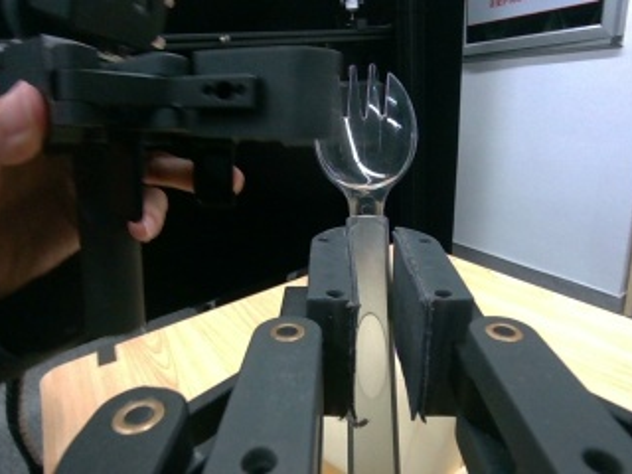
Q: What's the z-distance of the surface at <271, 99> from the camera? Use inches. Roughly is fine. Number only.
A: 5
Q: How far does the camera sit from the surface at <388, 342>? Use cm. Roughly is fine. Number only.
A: 9
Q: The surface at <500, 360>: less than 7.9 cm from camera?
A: Yes.
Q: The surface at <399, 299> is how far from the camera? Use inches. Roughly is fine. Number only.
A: 3
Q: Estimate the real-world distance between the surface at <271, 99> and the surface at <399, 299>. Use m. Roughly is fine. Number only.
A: 0.06
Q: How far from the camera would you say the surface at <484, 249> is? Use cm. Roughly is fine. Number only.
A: 190
